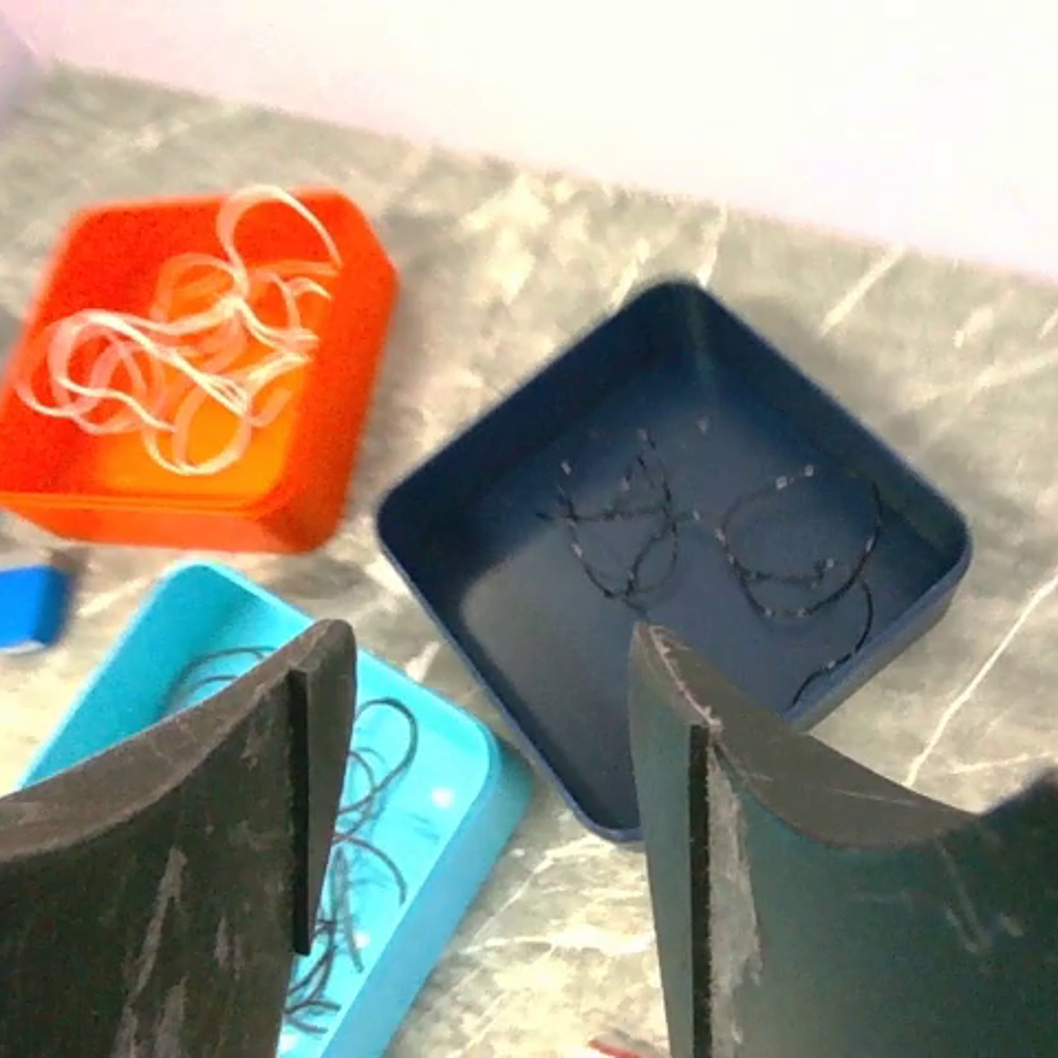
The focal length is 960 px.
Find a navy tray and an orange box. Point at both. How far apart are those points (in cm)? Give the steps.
Navy tray: at (671, 408), depth ≈ 46.5 cm
Orange box: at (281, 516), depth ≈ 44.6 cm
Offset across the image ≈ 19.2 cm
Depth offset = 46.5 - 44.6 = 1.9 cm
Distance = √(offset across the image² + depth offset²) = √(19.2² + 1.9²) = 19.3 cm
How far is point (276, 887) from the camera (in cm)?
10.3
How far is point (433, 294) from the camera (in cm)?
53.3
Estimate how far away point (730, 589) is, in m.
0.42
